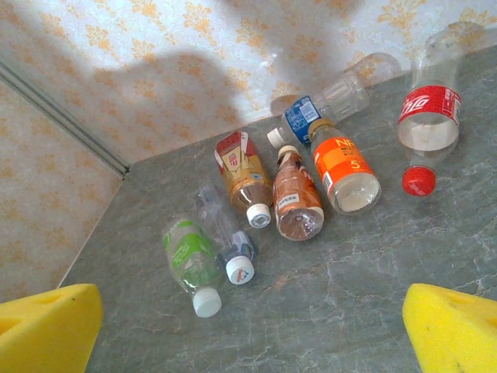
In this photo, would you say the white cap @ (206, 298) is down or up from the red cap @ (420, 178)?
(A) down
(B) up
(A)
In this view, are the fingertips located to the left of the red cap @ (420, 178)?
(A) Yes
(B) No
(A)
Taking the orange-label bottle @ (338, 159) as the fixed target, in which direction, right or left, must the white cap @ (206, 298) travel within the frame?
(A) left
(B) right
(B)
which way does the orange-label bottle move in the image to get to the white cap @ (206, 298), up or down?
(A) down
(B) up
(A)
